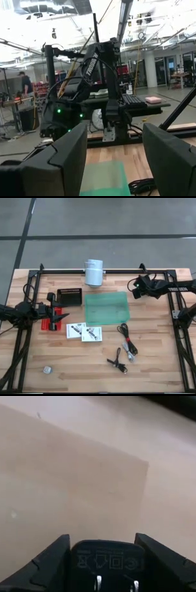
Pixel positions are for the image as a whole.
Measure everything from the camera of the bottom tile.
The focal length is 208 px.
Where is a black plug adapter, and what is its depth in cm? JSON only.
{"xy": [105, 578], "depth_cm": 8.0}
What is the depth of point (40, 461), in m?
0.140
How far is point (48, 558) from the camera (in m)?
0.076
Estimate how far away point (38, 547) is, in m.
0.129
